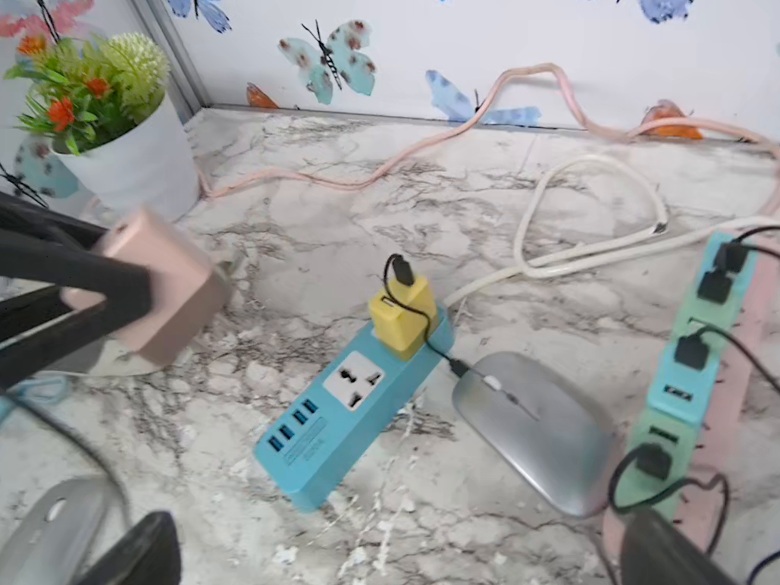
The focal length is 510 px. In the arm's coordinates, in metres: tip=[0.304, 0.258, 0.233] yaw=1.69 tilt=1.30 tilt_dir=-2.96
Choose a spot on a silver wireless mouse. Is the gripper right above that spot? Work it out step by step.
Silver wireless mouse: pixel (529, 423)
Where the gripper would land: below the image
Offset right in the image ≈ 0.044 m
Offset up in the image ≈ 0.137 m
Image right, in the arm's axes = (cos(yaw), sin(yaw)) = (cos(1.69), sin(1.69)) = (-0.119, 0.993)
Image up, in the arm's axes = (-sin(yaw), cos(yaw)) = (-0.993, -0.119)
Move = offset right * image right + offset up * image up = 0.044 * (-0.119, 0.993) + 0.137 * (-0.993, -0.119) = (-0.141, 0.027) m
Target = tip + move = (0.304, 0.258) + (-0.141, 0.027) = (0.163, 0.285) m
Length of the move = sqrt((-0.141)^2 + 0.027^2) = 0.144 m
Lined up (within 0.02 m)? 0.144 >= 0.02, so no
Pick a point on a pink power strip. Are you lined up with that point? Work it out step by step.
Pink power strip: pixel (750, 334)
Where the gripper would land: below the image
Offset right in the image ≈ 0.196 m
Offset up in the image ≈ 0.179 m
Image right, in the arm's axes = (cos(yaw), sin(yaw)) = (cos(1.69), sin(1.69)) = (-0.119, 0.993)
Image up, in the arm's axes = (-sin(yaw), cos(yaw)) = (-0.993, -0.119)
Move = offset right * image right + offset up * image up = 0.196 * (-0.119, 0.993) + 0.179 * (-0.993, -0.119) = (-0.201, 0.173) m
Target = tip + move = (0.304, 0.258) + (-0.201, 0.173) = (0.103, 0.431) m
Length of the move = sqrt((-0.201)^2 + 0.173^2) = 0.265 m
Lined up (within 0.02 m)? 0.265 >= 0.02, so no
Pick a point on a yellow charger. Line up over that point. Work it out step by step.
Yellow charger: pixel (402, 316)
Where the gripper would land: below the image
Offset right in the image ≈ -0.025 m
Offset up in the image ≈ 0.180 m
Image right, in the arm's axes = (cos(yaw), sin(yaw)) = (cos(1.69), sin(1.69)) = (-0.119, 0.993)
Image up, in the arm's axes = (-sin(yaw), cos(yaw)) = (-0.993, -0.119)
Move = offset right * image right + offset up * image up = -0.025 * (-0.119, 0.993) + 0.180 * (-0.993, -0.119) = (-0.176, -0.046) m
Target = tip + move = (0.304, 0.258) + (-0.176, -0.046) = (0.128, 0.212) m
Length of the move = sqrt((-0.176)^2 + (-0.046)^2) = 0.182 m
Lined up before moving (within 0.02 m)? 0.182 >= 0.02, so no
